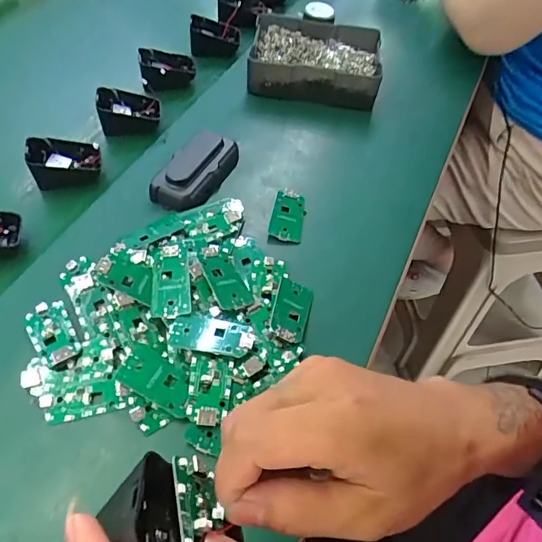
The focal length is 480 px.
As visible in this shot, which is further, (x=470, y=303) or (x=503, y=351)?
(x=503, y=351)

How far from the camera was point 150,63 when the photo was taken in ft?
1.912

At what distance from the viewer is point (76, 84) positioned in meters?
0.863

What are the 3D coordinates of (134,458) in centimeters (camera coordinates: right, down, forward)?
(-9.4, 12.9, 33.0)

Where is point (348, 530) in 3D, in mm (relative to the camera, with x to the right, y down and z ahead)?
(32, 107, 198)

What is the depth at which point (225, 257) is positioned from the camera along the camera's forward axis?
41.8 cm

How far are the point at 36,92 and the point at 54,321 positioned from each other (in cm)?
61.8

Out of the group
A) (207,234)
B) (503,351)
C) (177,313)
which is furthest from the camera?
(503,351)

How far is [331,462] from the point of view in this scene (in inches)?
7.29

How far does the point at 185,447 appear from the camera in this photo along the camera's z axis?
1.099 feet

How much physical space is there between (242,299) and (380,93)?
0.345m

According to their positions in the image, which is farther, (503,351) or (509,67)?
(503,351)

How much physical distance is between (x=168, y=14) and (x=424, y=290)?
79.6cm

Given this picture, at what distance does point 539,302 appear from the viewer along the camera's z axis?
3.869 ft

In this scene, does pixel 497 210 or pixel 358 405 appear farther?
pixel 497 210

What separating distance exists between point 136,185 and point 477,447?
38.6 centimetres

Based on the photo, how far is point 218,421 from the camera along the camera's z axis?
1.122ft

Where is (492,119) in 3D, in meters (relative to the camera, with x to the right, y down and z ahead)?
(0.333, -0.228, 0.723)

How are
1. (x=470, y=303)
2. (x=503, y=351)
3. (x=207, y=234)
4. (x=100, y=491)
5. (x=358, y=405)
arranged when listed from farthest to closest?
(x=503, y=351), (x=470, y=303), (x=207, y=234), (x=100, y=491), (x=358, y=405)

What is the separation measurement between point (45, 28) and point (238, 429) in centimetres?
84.4

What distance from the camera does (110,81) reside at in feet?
2.871

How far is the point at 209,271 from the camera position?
0.401 metres

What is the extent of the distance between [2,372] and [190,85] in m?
0.405
